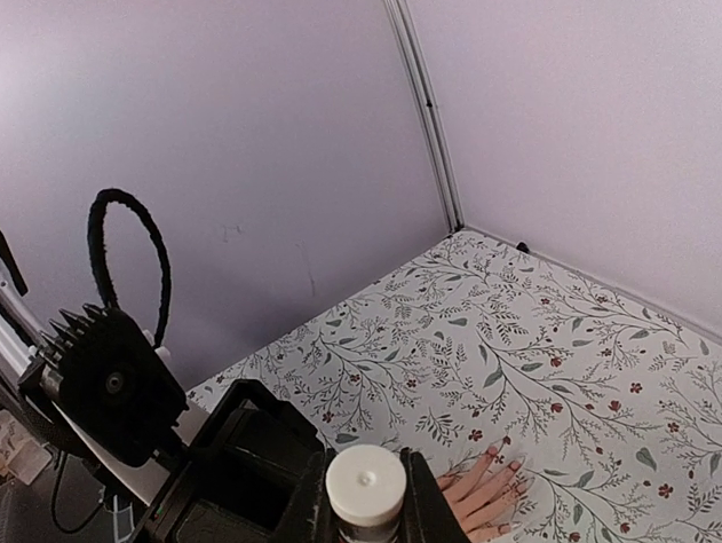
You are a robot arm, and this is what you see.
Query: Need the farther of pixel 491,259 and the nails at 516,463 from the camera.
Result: pixel 491,259
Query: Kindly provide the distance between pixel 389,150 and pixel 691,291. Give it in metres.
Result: 0.601 meters
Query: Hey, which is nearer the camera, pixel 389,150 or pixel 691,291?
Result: pixel 691,291
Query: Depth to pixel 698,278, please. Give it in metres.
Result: 0.399 meters
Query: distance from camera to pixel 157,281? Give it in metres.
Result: 0.629 meters
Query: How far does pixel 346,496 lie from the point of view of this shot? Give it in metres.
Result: 0.062 meters
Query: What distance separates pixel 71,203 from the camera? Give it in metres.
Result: 0.513 meters
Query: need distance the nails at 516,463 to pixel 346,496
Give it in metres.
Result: 0.380 meters
